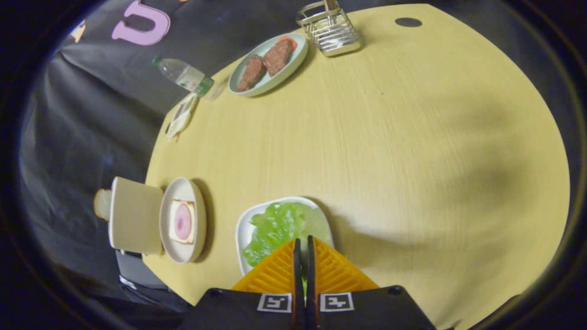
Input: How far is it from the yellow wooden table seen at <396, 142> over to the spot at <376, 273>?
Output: roughly 0.168 m
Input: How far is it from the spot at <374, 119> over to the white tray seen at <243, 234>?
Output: roughly 0.247 m
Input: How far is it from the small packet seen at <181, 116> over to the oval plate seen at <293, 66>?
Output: roughly 0.454 m
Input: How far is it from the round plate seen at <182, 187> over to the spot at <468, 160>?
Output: roughly 0.506 m
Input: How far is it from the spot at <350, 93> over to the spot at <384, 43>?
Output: roughly 0.155 m
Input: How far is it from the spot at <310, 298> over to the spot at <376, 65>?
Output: roughly 0.331 m
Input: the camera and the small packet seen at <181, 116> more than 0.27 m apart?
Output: yep
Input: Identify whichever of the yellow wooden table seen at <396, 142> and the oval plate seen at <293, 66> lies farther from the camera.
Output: Farther: the oval plate
